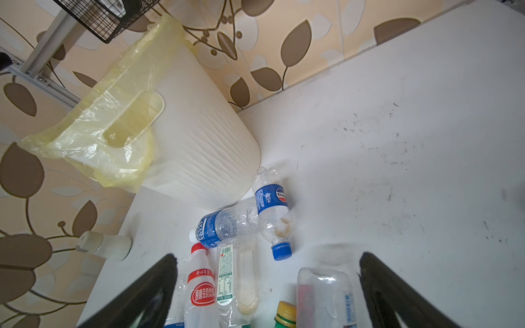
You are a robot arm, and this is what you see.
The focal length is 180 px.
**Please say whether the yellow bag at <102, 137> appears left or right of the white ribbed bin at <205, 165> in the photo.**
left

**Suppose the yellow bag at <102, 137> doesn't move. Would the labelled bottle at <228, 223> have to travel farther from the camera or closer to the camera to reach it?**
closer

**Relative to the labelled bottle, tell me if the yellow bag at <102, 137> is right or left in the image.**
left

